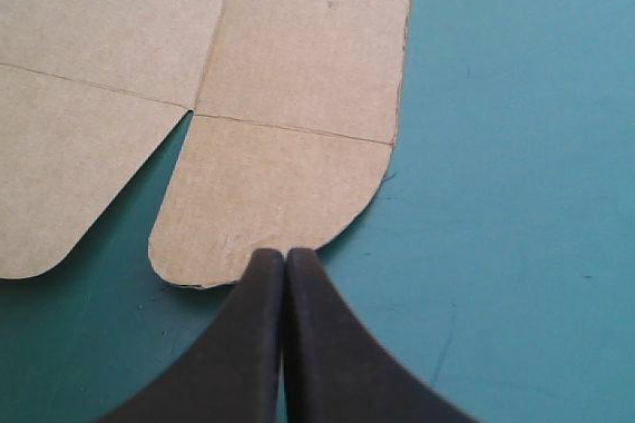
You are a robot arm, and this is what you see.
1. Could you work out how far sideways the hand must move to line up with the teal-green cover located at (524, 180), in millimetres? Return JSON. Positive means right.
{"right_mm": 108}
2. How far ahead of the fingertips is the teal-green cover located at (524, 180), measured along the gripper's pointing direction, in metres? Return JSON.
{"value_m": 0.122}
